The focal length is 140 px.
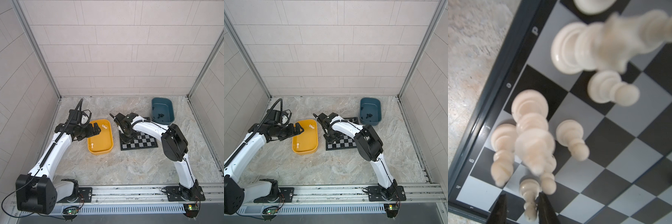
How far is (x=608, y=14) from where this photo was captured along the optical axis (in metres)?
0.074

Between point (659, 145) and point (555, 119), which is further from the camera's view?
point (659, 145)

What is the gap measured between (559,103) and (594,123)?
2.6 centimetres

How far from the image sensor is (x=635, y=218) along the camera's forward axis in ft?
0.460

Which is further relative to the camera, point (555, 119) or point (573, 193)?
point (573, 193)

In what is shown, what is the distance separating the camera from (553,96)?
80 millimetres

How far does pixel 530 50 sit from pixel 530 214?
0.089m

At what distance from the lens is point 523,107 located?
69 millimetres

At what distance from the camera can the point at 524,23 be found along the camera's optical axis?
0.064 meters

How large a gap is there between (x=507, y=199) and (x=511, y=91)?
0.269ft

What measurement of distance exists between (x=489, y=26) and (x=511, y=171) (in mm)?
78

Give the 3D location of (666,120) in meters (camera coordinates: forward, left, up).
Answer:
(0.106, -0.062, -0.006)

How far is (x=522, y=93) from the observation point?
2.78 inches

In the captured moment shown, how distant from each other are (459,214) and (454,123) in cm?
7.3

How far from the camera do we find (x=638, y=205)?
0.134 m

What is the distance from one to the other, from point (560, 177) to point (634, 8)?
0.319ft

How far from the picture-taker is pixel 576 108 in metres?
0.087

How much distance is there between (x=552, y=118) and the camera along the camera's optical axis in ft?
0.279

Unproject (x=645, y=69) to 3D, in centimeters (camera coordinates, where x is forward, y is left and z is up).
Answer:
(9.0, -4.2, 2.0)

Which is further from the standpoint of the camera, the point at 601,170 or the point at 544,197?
the point at 601,170

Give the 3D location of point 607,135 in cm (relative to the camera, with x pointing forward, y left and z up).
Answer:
(9.9, -2.9, -1.4)
